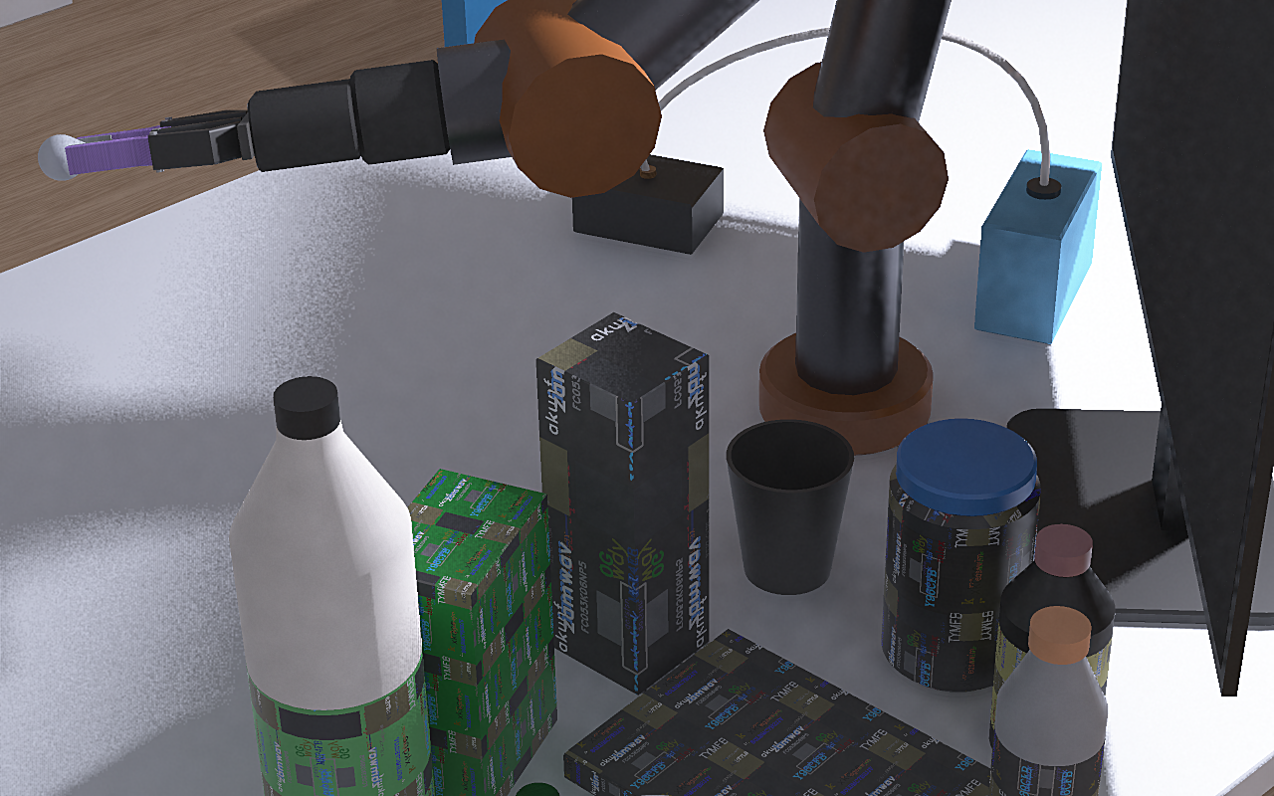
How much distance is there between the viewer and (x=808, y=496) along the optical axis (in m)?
1.433

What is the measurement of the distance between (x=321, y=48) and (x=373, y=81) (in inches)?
91.73

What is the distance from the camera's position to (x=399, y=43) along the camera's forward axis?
12.036 ft

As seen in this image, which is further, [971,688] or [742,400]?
[742,400]

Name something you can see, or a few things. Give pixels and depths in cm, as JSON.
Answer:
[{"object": "monitor", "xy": [1196, 332], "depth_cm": 134.3}, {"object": "bottle", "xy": [329, 613], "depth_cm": 113.8}]

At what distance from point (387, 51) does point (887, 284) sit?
86.28 inches

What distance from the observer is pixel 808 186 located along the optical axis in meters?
1.505

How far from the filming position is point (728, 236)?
185.9 cm

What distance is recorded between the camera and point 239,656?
144.8 centimetres

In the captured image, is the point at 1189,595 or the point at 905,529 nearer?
the point at 905,529

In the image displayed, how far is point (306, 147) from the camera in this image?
1365 mm

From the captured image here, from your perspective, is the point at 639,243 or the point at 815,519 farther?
the point at 639,243

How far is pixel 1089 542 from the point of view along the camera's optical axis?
50.86 inches

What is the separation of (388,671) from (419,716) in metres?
0.049

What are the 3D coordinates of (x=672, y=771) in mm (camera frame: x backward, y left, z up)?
(-1331, -20, -207)

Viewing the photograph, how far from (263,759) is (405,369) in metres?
0.532

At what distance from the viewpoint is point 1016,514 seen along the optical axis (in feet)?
4.406

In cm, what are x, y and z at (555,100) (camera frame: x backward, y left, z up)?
(-135.1, 4.6, 16.7)
